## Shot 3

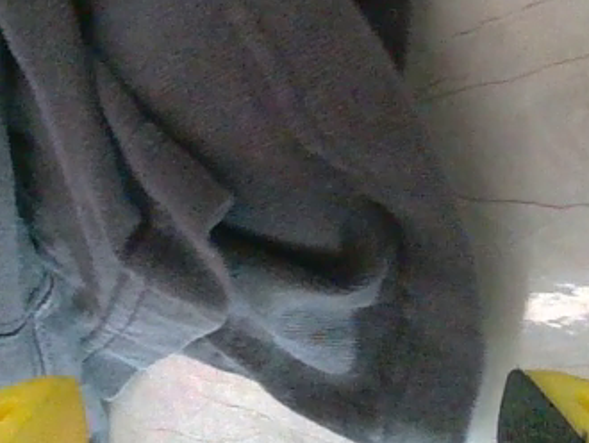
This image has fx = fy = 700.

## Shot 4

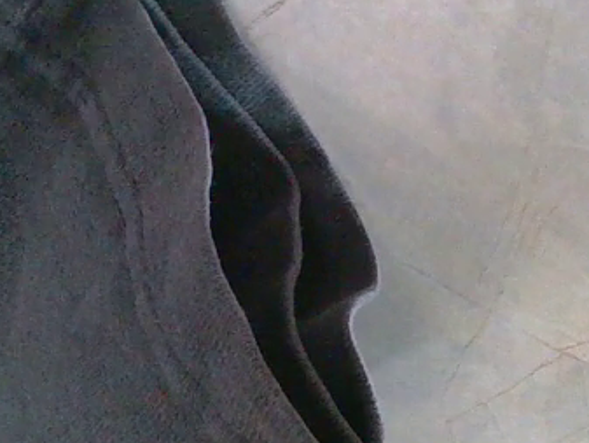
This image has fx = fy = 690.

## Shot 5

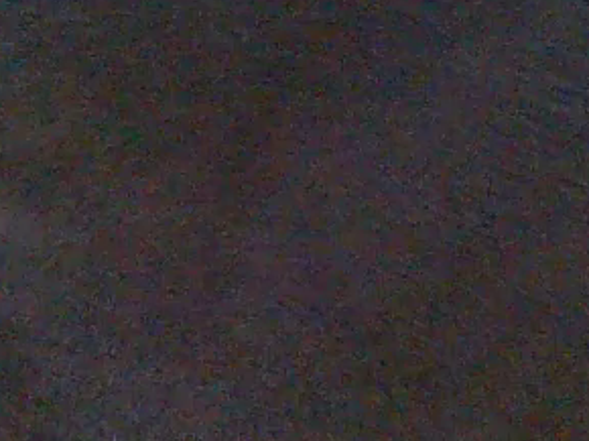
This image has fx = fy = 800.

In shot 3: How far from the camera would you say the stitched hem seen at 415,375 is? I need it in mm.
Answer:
Looks like 151 mm.
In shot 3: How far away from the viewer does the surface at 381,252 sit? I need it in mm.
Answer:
I'd estimate 137 mm.
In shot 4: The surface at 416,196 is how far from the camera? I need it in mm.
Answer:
Roughly 116 mm.
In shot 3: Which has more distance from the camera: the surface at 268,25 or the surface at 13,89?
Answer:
The surface at 13,89, it's more distant.
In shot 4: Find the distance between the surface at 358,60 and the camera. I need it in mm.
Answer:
Somewhere near 114 mm.
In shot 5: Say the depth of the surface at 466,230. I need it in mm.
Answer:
The camera is 73 mm from the surface at 466,230.
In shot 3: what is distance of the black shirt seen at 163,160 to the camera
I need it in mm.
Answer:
That's 130 mm.
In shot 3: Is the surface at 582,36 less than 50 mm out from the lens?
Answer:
nope
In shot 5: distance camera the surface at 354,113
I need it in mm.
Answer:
It's about 69 mm away.
